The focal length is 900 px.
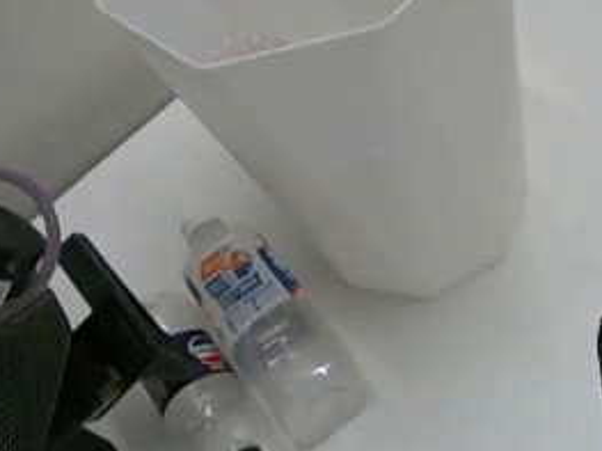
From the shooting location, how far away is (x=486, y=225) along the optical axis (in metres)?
0.582

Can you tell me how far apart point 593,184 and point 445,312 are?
144 millimetres

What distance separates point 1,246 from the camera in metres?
0.440

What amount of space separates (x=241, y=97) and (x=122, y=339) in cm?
17.1

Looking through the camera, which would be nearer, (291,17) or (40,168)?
(291,17)

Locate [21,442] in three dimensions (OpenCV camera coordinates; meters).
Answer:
(-0.041, 0.032, 0.135)

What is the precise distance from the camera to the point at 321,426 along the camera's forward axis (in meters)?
0.595

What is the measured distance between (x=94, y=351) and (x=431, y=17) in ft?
0.884

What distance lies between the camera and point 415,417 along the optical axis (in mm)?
586

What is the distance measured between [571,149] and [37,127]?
1.526 feet

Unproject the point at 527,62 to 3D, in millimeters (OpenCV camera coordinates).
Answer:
(184, -132, 713)

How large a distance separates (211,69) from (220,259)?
9.51 inches

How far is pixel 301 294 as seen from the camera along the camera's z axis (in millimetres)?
608

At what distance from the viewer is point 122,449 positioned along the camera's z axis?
25.57 inches

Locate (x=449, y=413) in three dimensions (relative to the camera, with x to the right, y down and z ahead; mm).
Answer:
(98, 122, 580)

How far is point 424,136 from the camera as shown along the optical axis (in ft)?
1.537

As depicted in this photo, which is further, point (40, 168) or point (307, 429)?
point (40, 168)

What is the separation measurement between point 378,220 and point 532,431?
166mm

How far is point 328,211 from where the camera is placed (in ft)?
1.749

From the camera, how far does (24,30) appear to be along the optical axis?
75.2cm
